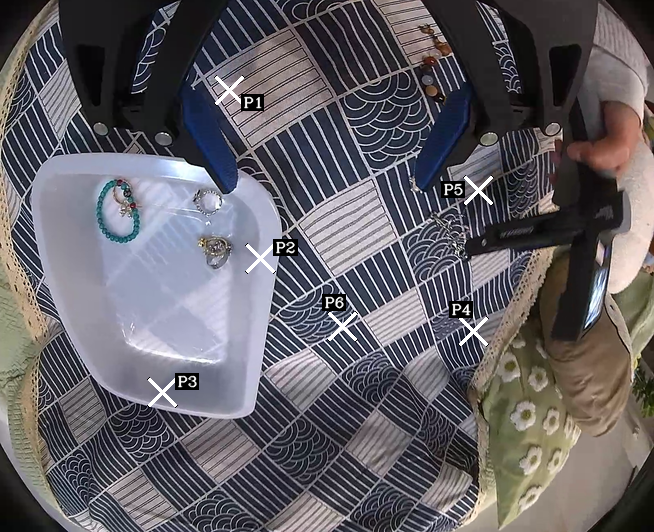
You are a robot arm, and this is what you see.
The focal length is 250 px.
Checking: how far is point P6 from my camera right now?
29.0cm
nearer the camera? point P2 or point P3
Point P2
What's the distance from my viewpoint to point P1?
14.4cm
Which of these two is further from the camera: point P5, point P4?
Point P4
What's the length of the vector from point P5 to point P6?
21.8cm
